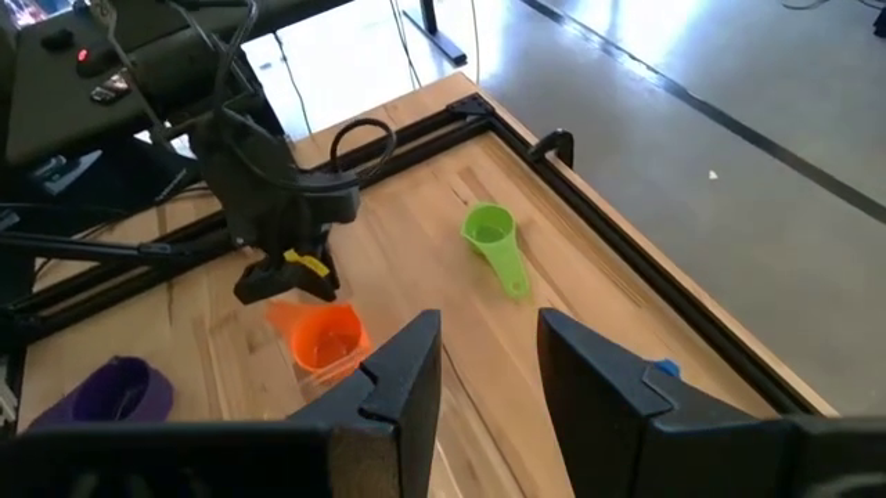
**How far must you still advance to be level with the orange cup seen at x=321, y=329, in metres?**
That'd be 0.354 m.

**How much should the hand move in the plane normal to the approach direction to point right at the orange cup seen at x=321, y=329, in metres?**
You'd move 0.161 m left and 0.211 m down.

